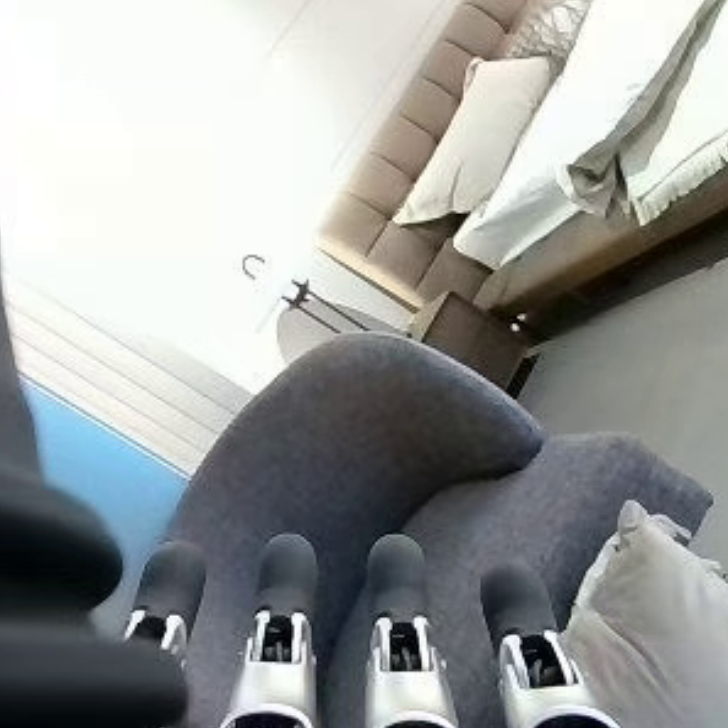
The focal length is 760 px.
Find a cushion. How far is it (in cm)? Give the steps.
Pixel: (503, 94)
Opposite edges: (439, 216), (517, 60)
Size in pixels = sqrt((517 - 439)**2 + (216 - 60)**2) = 174 px
Actual size ~ 61.5 cm
Depth = focal length * actual size / size in pixels = 760 * 61.5 / 174 = 268.6 cm
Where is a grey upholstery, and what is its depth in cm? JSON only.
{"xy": [378, 437], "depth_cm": 136.9}
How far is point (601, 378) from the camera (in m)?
2.049
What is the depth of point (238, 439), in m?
1.526
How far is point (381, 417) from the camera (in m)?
1.322
